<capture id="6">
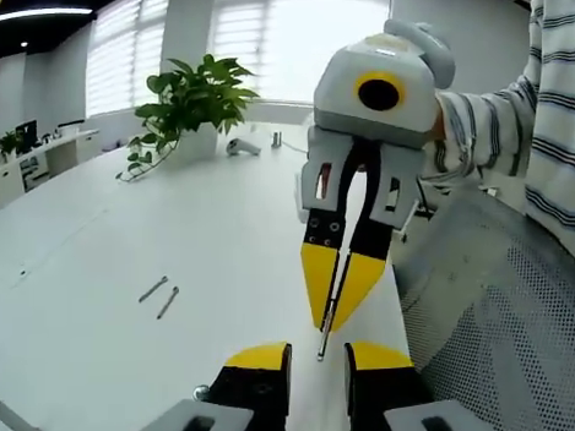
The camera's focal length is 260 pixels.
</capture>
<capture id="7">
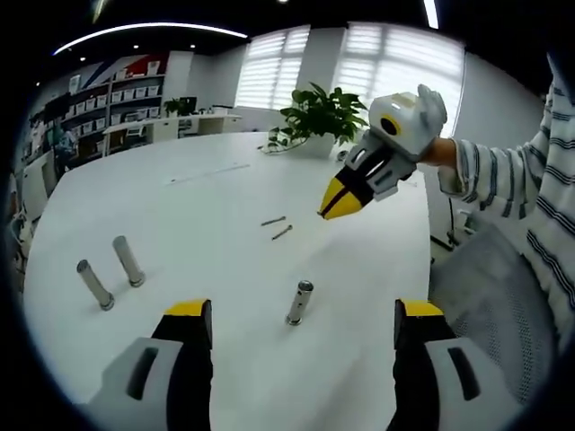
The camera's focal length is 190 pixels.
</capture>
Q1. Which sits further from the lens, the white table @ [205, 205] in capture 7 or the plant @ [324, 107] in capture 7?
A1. the plant

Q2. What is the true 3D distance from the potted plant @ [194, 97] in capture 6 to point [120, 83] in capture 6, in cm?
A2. 309 centimetres

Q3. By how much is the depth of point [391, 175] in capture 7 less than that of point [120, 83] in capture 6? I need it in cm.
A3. 239 centimetres

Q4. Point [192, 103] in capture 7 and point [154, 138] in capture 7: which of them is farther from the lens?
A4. point [192, 103] in capture 7

